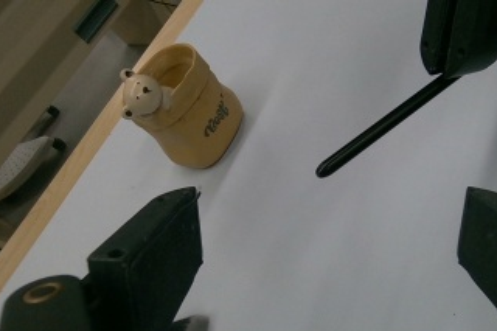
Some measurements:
The span of the cup at pixel <187, 106> along its longest direction is ten centimetres.
The real width of the cup at pixel <187, 106> is roughly seven centimetres.
